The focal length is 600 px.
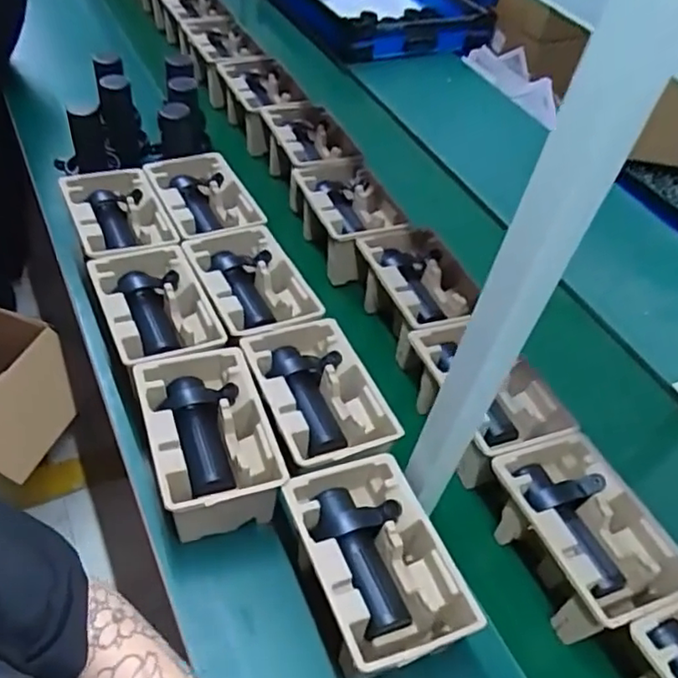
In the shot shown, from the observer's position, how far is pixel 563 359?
1250 millimetres

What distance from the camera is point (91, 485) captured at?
159.6 centimetres

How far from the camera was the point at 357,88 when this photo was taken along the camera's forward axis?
178.7cm

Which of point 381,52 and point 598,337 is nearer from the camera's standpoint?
point 598,337

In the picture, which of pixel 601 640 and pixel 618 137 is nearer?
pixel 618 137

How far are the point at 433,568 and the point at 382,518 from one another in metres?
0.077

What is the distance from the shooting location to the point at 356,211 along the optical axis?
1.155 meters

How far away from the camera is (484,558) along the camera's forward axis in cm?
78.0

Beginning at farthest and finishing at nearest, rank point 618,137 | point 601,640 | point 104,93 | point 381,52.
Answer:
point 381,52 > point 104,93 > point 601,640 > point 618,137

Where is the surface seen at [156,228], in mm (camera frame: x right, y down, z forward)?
(-302, -169, 1000)

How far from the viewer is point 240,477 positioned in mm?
681

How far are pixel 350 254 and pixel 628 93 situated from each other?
662 mm

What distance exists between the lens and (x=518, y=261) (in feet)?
1.698

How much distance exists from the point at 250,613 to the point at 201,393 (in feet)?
0.963

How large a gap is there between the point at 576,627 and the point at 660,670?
0.099 meters

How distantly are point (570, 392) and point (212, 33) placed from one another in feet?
3.945

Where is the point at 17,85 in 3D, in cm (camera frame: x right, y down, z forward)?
(-85.7, -65.0, 165.1)

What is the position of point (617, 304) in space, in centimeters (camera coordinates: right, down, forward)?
(54.3, -5.2, 127.7)

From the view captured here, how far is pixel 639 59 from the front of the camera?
0.411m

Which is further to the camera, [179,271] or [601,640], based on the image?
[179,271]

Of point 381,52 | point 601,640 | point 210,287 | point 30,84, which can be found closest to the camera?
point 601,640

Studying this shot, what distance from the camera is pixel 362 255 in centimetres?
102.3

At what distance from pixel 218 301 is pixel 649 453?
0.810m
